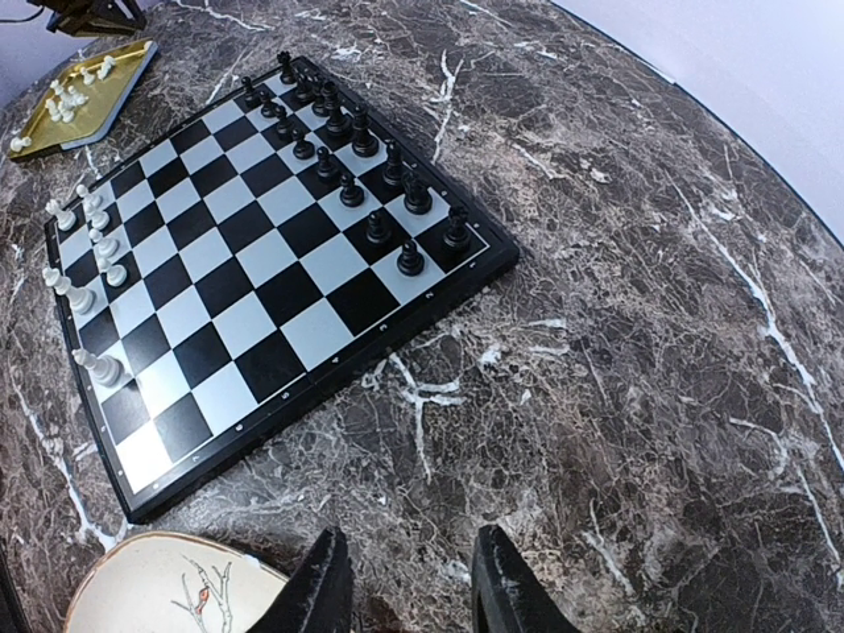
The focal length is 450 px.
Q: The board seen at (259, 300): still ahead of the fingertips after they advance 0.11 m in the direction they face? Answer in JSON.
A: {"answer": true}
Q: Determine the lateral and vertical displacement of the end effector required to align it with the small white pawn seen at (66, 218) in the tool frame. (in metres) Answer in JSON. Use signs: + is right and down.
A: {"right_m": -0.286, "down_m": -0.035}
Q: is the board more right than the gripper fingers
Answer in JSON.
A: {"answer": false}
